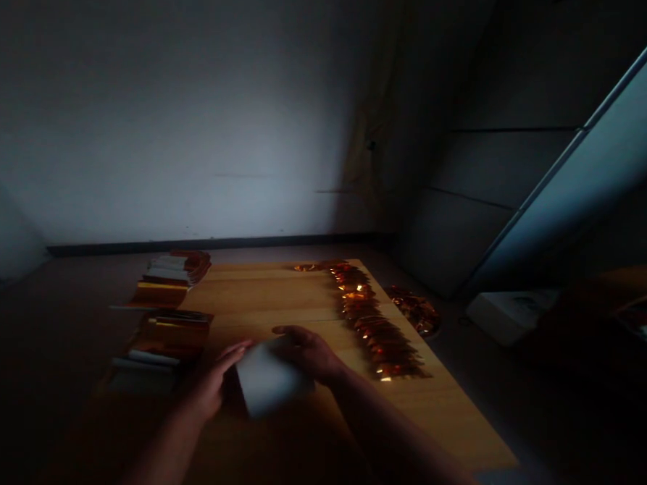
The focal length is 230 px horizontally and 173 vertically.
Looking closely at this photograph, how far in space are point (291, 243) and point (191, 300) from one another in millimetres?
1453

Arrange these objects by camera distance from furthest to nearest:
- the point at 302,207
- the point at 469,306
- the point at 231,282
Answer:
1. the point at 302,207
2. the point at 469,306
3. the point at 231,282

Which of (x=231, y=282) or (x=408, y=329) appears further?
(x=231, y=282)

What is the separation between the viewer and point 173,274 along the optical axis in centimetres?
53.2

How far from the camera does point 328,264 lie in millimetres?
750

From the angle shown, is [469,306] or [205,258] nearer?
[205,258]

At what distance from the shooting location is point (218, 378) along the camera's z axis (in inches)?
11.89

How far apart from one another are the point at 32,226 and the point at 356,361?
2.046 metres

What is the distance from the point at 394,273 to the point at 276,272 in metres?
1.005

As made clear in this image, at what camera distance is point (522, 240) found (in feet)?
3.490

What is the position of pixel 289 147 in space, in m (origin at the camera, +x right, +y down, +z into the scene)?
(-0.220, -0.795, 1.440)

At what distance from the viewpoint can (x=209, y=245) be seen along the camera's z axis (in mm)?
1755

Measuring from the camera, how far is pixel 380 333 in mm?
495

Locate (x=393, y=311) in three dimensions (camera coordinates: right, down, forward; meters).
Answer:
(0.167, 0.223, 0.570)

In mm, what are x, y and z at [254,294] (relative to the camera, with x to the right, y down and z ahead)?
(-181, 180, 571)

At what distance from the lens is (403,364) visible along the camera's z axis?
0.436 m

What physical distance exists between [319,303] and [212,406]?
0.323m

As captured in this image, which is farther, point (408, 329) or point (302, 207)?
point (302, 207)

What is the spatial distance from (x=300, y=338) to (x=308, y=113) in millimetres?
1542

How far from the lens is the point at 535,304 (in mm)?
1104

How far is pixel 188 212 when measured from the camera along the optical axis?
154.0 centimetres

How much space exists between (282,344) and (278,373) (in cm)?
5.8

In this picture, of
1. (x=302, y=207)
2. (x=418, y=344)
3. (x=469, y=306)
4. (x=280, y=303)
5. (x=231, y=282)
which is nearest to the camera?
(x=418, y=344)
